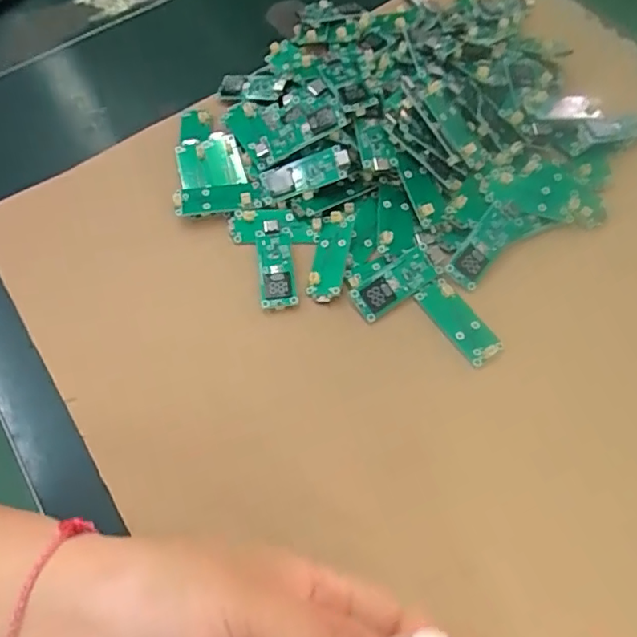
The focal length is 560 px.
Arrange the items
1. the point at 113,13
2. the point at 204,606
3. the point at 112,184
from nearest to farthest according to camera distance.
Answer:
the point at 204,606 < the point at 112,184 < the point at 113,13

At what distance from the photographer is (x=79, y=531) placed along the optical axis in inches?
7.81

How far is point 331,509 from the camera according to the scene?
0.875ft

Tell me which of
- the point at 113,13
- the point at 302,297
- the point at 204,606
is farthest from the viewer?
the point at 113,13

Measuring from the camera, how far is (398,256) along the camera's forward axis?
291mm

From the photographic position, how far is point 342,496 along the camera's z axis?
268 mm

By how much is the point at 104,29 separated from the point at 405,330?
0.30m

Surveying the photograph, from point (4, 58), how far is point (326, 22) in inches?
8.46

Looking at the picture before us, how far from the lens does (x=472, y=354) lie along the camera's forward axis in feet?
0.90

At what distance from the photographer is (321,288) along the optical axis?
289mm

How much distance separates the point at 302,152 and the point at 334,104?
29 mm

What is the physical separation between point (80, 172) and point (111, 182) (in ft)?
0.07

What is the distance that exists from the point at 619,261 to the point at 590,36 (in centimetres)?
17.3

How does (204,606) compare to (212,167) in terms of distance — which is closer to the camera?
(204,606)

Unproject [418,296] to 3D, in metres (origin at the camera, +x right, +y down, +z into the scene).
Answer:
(0.051, -0.011, 0.286)

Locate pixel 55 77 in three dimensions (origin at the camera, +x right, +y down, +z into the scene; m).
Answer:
(-0.177, -0.162, 0.378)

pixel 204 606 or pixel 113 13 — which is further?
pixel 113 13

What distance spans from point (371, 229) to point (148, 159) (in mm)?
135

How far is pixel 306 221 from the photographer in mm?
304

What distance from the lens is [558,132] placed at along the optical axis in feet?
1.05

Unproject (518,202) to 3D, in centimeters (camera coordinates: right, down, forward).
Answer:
(10.5, -6.1, 29.6)

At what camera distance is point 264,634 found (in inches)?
6.51
